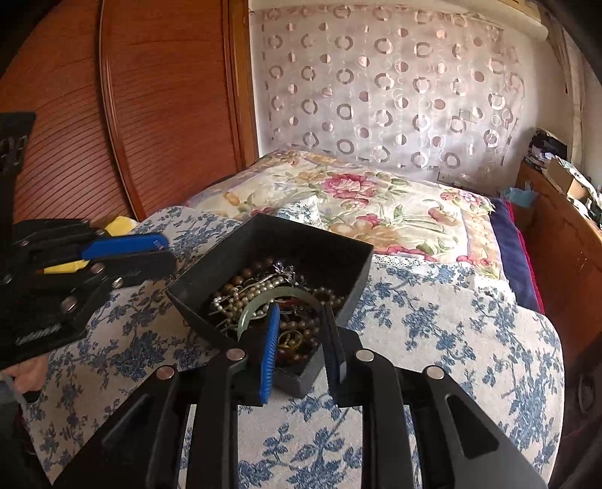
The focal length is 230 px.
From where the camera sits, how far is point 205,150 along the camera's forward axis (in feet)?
3.385

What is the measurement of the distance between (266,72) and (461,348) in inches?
93.51

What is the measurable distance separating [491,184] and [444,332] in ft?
6.693

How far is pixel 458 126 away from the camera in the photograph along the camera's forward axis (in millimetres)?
1304

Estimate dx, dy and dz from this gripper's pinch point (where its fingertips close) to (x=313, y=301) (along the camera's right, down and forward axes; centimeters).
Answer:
(1.0, 0.1, 5.1)

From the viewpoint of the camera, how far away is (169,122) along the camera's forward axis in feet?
2.540

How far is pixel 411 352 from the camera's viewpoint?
0.170m

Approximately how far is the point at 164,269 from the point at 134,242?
0.028 meters

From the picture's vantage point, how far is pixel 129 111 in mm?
574

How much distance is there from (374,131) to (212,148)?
4.366ft

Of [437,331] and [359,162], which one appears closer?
[437,331]

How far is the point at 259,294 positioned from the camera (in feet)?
0.622

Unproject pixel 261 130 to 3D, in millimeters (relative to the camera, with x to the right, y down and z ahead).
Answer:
(-390, -1248, 2095)

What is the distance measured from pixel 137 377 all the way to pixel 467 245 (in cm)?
96.3

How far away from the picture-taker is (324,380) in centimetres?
16.1

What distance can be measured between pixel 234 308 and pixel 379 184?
42.42 inches

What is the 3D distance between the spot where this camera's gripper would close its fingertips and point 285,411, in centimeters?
8.2

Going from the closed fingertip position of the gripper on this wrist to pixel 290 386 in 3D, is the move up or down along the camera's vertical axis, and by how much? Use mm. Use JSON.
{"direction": "down", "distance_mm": 48}

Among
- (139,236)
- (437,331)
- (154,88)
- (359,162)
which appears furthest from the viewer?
(359,162)

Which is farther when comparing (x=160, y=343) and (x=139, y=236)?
(x=160, y=343)

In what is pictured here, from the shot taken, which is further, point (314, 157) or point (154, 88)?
point (314, 157)

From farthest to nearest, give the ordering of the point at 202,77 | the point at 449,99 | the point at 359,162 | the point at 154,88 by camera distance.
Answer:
1. the point at 359,162
2. the point at 449,99
3. the point at 202,77
4. the point at 154,88

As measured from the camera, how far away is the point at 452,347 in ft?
0.541

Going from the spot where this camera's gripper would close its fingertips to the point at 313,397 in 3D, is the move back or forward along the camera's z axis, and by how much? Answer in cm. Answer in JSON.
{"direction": "forward", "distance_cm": 2.1}

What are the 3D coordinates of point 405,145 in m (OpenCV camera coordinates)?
(0.881, -0.905, 1.631)

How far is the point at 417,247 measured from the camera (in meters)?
0.699

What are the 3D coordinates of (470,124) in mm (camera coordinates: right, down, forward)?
(1344, -1015, 1232)
